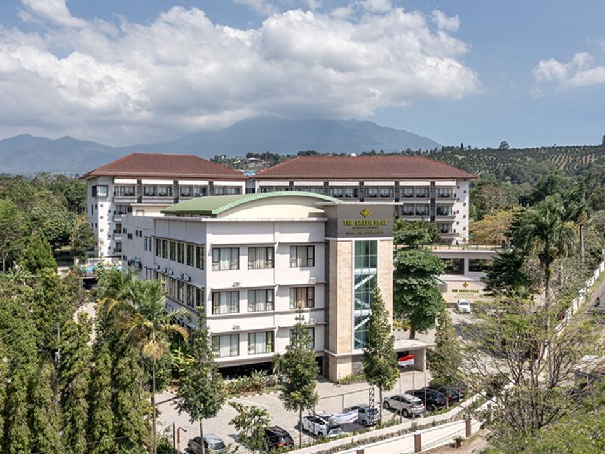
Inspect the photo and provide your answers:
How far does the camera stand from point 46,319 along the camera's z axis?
34.3m

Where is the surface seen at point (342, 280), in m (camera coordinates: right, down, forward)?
(2.29, 3.04, 31.57)

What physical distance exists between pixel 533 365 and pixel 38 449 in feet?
59.8

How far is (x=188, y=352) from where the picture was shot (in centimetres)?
2913

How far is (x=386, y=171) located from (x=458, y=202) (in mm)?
10928

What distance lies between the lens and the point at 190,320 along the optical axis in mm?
31674

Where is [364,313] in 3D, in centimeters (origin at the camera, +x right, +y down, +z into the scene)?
(358, 497, 3220)

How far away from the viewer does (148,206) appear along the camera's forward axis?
49.0m

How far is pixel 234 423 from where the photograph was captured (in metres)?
21.6

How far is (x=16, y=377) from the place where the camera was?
58.3 feet

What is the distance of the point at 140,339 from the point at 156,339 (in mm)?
552

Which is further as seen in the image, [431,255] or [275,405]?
[431,255]

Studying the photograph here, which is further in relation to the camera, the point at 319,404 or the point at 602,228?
the point at 602,228

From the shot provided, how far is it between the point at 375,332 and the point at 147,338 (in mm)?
10559

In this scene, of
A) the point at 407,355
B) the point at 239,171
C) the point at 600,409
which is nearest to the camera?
the point at 600,409

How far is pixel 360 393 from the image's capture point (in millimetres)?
29633

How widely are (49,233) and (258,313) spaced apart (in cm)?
5107

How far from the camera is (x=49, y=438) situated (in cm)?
1762

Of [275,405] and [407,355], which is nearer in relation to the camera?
[275,405]

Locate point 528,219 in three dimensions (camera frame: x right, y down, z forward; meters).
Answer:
(15.69, -0.51, 38.68)

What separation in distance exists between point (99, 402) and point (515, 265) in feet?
112

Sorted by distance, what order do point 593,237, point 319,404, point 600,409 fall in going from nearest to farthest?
point 600,409
point 319,404
point 593,237

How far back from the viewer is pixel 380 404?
26208 millimetres
